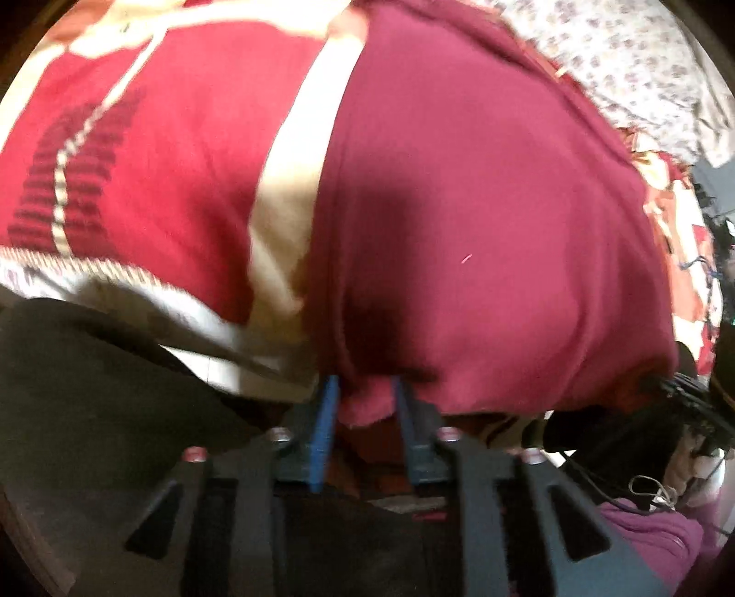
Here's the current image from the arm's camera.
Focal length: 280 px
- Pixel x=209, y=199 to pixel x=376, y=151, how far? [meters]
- Approximately 0.071 m
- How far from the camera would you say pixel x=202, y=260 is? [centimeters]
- Approximately 10.0 cm
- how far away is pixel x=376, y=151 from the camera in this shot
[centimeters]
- Approximately 10.5 cm
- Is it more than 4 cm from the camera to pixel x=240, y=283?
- Yes
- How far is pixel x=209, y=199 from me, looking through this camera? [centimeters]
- Approximately 9.2 cm
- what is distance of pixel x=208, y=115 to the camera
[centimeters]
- Approximately 8.7 cm
